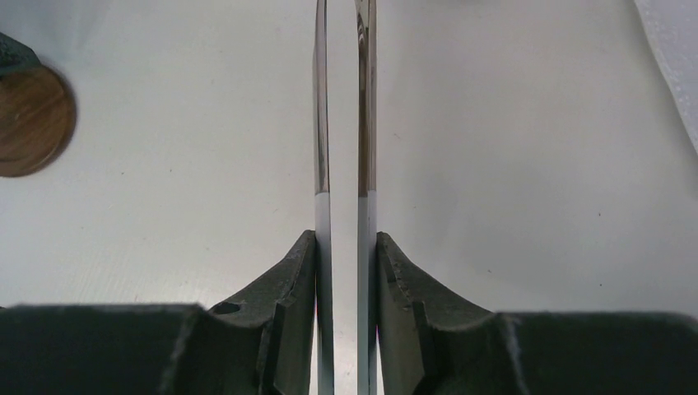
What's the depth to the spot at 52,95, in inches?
about 10.5 in
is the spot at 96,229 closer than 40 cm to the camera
yes
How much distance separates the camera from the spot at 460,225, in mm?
about 242 mm
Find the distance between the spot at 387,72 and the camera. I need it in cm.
about 25.2 cm
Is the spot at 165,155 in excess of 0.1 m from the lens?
yes
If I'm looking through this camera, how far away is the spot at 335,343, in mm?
about 243 mm
